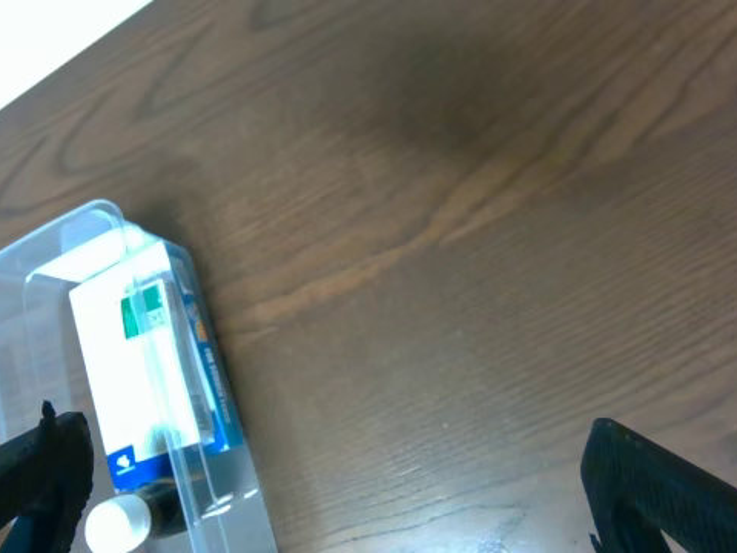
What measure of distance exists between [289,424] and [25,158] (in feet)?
1.254

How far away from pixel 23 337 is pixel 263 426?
193mm

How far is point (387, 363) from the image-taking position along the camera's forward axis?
360 mm

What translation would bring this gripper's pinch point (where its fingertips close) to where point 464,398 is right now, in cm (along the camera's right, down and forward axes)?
(7.1, 4.8, 24.9)

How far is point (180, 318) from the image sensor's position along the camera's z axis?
35.6 centimetres

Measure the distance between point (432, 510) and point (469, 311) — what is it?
0.449 feet

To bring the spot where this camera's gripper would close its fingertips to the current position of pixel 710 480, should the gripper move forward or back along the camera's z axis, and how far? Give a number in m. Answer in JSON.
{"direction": "back", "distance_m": 0.022}

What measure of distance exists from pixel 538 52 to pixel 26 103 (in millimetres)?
491

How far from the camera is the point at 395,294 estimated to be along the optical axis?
36.5 centimetres

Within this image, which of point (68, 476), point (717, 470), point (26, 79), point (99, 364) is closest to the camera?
point (68, 476)

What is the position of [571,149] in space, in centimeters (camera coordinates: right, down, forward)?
(13.9, -8.7, 35.0)

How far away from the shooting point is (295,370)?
37.6 centimetres

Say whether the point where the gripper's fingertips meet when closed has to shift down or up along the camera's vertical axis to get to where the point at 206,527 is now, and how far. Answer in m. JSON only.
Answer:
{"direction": "down", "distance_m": 0.118}

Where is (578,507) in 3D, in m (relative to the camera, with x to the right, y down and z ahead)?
(0.130, 0.144, 0.318)

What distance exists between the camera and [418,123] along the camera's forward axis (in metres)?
0.380

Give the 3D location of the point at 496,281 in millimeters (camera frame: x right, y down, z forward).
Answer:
(88, 4, 349)

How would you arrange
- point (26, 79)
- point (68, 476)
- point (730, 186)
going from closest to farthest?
point (68, 476), point (730, 186), point (26, 79)

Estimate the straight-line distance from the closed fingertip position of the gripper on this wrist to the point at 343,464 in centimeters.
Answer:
28.1

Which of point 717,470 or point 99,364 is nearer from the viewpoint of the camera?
point 717,470

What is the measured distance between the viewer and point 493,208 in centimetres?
35.7

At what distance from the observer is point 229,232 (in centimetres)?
40.7

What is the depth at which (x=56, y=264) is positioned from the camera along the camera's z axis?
0.368 m

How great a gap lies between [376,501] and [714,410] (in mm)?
218

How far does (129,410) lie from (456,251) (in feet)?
0.888

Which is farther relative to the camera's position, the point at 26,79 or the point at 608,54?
the point at 26,79

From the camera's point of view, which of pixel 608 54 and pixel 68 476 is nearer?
pixel 68 476

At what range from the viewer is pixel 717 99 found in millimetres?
332
